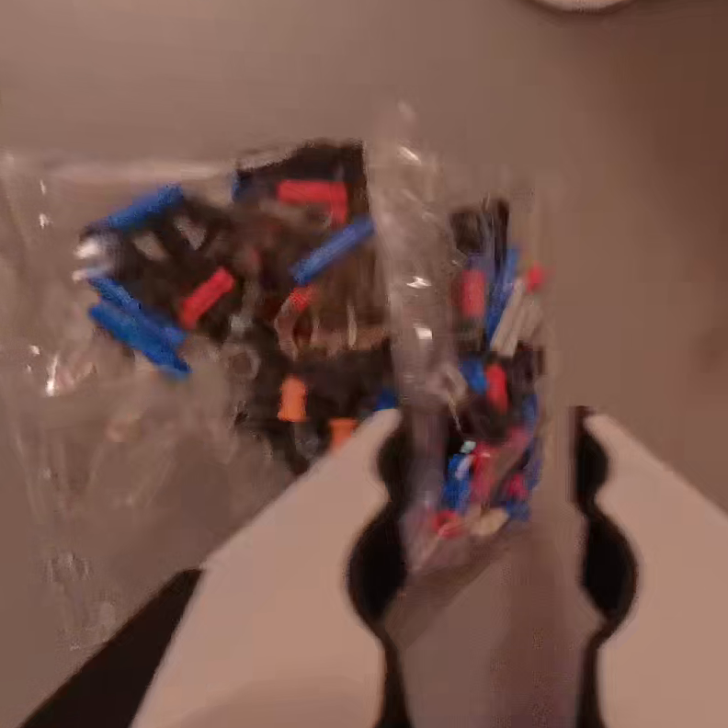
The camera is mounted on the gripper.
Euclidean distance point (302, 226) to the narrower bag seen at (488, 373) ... 5.5 centimeters
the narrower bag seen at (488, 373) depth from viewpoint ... 17.8 centimeters
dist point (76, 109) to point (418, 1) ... 8.2 centimeters
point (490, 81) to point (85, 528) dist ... 14.7 centimeters
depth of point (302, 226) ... 18.6 centimeters
